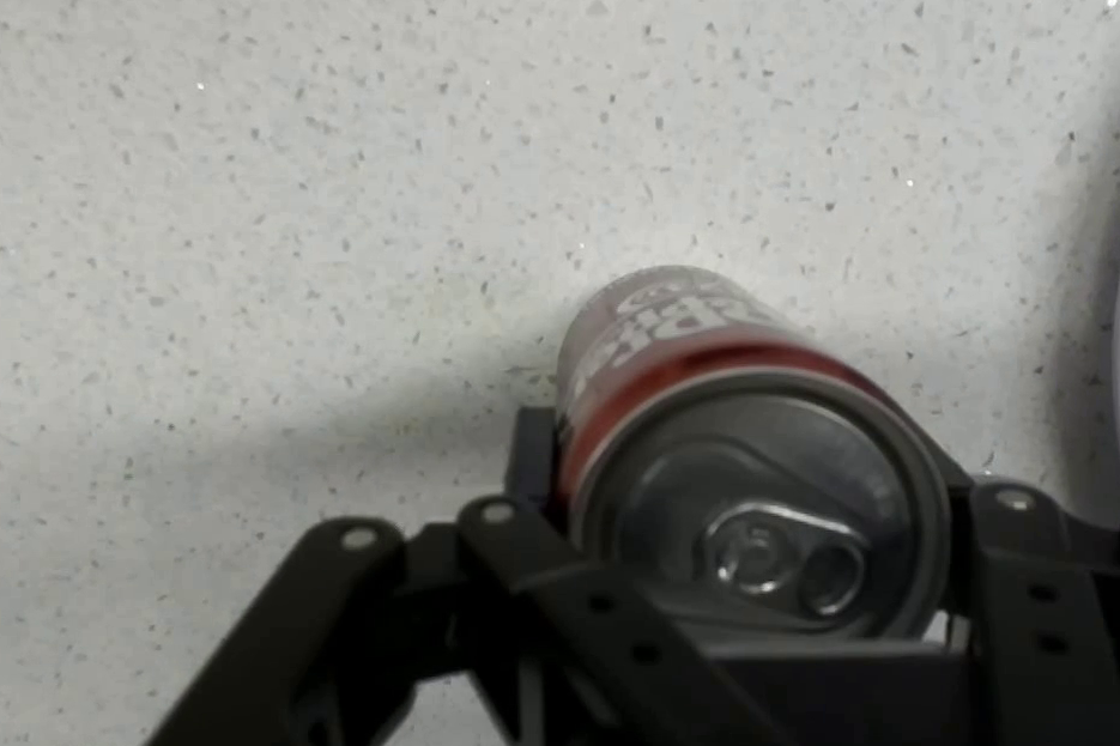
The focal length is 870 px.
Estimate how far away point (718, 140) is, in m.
0.210
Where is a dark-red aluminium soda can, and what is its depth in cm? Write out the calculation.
Location: (754, 486)
Endpoints: (706, 586), (802, 337)
Size in the image = √((802 - 706)² + (586 - 337)²) = 267 px
Actual size ≈ 4.1 cm
Depth = focal length × actual size / size in the image = 870 × 4.1 / 267 = 13.4 cm
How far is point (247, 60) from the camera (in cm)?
21.9
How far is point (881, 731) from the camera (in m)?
0.082
